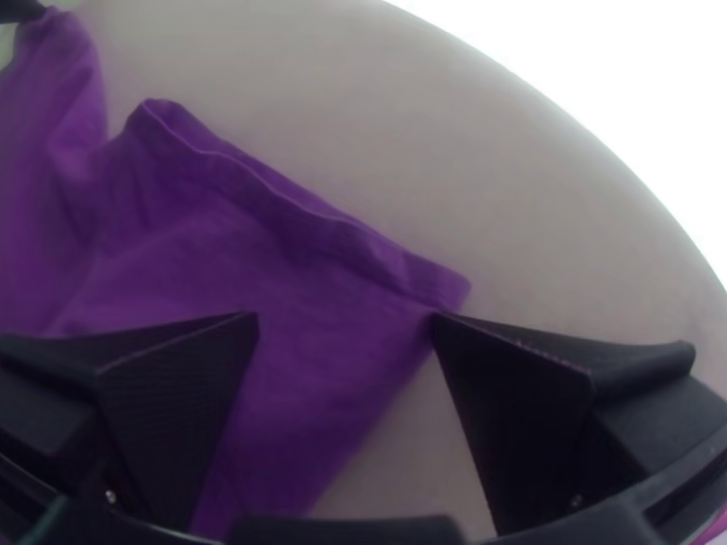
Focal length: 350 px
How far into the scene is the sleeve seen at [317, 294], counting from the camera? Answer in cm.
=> 12.1 centimeters
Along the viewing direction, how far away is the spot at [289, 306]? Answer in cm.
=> 12.0 centimeters
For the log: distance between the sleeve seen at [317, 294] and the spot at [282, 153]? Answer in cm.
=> 6.3 centimeters
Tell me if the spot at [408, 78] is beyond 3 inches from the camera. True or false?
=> True
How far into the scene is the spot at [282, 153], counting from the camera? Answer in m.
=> 0.139 meters
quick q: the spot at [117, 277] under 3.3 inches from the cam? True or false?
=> False
